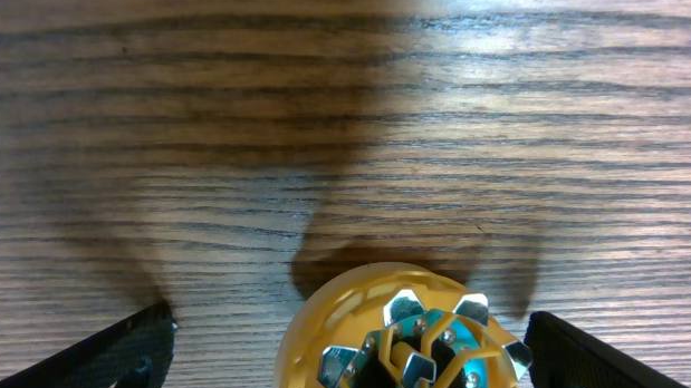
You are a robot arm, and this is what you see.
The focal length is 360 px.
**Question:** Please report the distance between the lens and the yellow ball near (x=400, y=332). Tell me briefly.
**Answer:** 77 mm or so.

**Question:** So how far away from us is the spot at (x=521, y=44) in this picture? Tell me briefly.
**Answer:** Looks like 65 mm.

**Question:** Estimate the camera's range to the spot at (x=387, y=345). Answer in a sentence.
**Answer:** I'd say 74 mm.

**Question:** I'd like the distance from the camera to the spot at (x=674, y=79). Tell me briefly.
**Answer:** Roughly 69 mm from the viewpoint.

